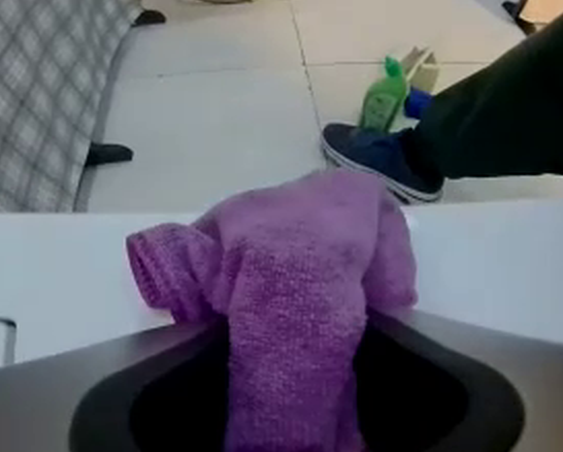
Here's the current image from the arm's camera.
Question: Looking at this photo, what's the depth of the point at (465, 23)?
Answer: Roughly 936 millimetres

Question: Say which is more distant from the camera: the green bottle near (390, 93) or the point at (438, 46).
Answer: The point at (438, 46)

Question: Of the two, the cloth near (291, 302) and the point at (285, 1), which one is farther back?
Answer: The point at (285, 1)

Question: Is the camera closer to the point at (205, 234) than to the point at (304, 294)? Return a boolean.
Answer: False

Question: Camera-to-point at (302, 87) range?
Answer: Roughly 780 millimetres

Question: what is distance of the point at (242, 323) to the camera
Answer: Roughly 95 millimetres

